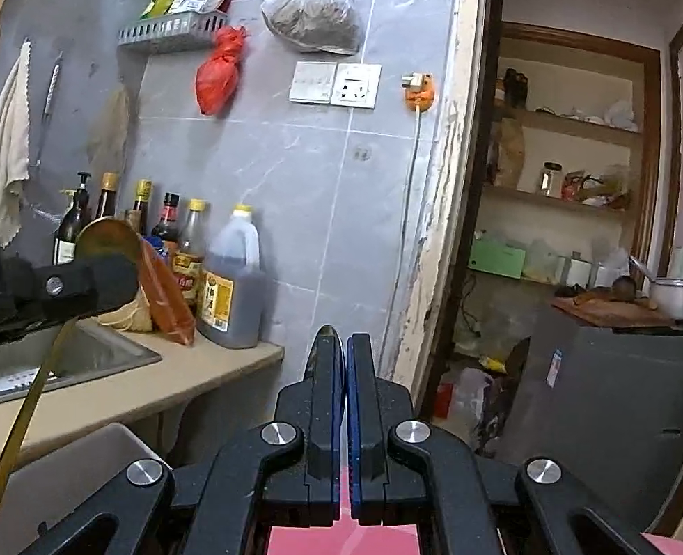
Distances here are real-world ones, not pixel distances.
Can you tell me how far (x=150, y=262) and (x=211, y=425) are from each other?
427 mm

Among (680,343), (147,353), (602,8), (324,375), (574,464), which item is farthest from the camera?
(602,8)

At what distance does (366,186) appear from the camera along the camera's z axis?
72.6 cm

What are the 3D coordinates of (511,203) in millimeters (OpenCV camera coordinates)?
(811, -339, 1905)

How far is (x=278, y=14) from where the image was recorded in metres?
0.66

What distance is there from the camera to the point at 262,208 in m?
0.80

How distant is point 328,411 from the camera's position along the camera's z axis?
92mm

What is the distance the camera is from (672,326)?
0.89 meters

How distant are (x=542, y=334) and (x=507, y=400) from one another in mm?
428

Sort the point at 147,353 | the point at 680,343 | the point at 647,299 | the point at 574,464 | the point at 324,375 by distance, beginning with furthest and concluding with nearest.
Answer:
the point at 647,299
the point at 574,464
the point at 680,343
the point at 147,353
the point at 324,375

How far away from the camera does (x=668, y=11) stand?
1.27 m

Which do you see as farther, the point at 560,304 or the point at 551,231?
the point at 551,231

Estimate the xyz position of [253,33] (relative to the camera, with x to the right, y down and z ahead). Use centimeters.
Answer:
(-18.7, -51.2, 78.6)

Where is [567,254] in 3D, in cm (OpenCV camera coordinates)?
(106.5, -8.9, 182.1)

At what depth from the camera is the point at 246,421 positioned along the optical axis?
0.84m

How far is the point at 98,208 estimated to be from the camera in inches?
27.53

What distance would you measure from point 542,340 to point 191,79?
124.7 centimetres

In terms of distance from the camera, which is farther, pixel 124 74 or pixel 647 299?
pixel 647 299

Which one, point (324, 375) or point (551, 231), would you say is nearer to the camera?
point (324, 375)

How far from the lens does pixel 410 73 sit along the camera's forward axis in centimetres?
68.3

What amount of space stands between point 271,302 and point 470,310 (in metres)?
1.32

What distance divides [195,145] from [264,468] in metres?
0.89

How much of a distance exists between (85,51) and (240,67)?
370 millimetres
